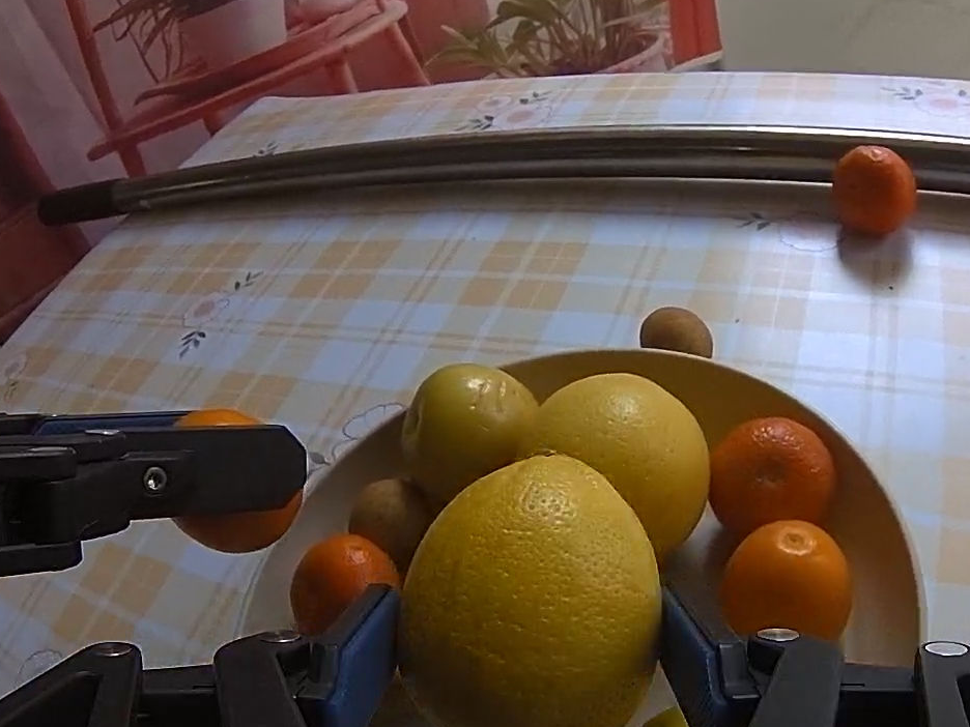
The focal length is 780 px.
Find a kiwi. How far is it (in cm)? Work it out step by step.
Location: (677, 330)
Opposite edges: (640, 324), (711, 335)
Size in the image = √((711 − 640)² + (335 − 324)²) = 72 px
Real size ≈ 2.6 cm
Depth = focal length × real size / size in the image = 780 × 2.6 / 72 = 28.2 cm
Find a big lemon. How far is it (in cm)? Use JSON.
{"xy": [531, 614], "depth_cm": 11.7}
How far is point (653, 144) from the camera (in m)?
0.371
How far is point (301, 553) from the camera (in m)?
0.247
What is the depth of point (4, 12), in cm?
70.0
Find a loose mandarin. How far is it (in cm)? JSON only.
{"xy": [874, 188], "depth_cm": 30.0}
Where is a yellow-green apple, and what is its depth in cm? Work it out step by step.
Location: (468, 427)
Opposite edges: (405, 459), (523, 385)
Size in the image = √((523 − 405)² + (459 − 385)²) = 139 px
Real size ≈ 4.4 cm
Depth = focal length × real size / size in the image = 780 × 4.4 / 139 = 24.7 cm
